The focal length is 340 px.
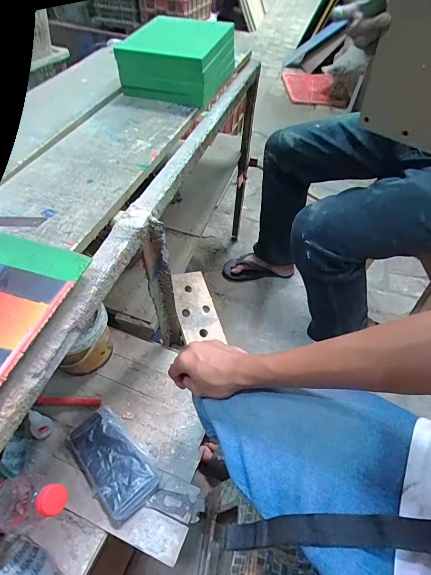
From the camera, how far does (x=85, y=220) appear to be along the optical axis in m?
0.457

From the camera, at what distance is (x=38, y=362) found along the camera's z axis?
1.155 feet

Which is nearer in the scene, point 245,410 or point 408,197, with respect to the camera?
point 245,410

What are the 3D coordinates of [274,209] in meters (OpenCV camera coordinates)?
(0.172, -0.229, 0.994)

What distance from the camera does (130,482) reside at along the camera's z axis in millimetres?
530

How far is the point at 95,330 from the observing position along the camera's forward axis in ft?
1.914

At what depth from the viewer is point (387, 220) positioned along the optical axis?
1.831 ft

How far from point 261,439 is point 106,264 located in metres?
0.284

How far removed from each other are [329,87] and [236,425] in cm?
261.8

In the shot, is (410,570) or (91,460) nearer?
(410,570)

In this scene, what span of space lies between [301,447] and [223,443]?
9.4 cm

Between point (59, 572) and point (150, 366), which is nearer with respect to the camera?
point (59, 572)

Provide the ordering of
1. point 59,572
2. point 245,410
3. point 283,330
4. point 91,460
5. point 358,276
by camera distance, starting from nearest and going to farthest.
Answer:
point 245,410 < point 59,572 < point 91,460 < point 358,276 < point 283,330

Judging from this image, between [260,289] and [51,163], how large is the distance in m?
0.787

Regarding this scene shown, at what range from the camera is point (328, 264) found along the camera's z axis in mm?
586

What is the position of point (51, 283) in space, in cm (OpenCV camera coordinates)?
(-18.3, -0.4, 38.0)

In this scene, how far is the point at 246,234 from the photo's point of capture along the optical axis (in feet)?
4.484

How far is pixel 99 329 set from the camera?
59.0 centimetres

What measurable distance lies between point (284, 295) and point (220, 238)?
0.357 metres

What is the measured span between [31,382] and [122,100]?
58.4 cm

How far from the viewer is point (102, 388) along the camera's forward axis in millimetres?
648

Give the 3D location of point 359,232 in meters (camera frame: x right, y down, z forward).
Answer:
(0.241, -0.092, 0.568)

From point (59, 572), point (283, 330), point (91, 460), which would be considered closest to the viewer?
point (59, 572)
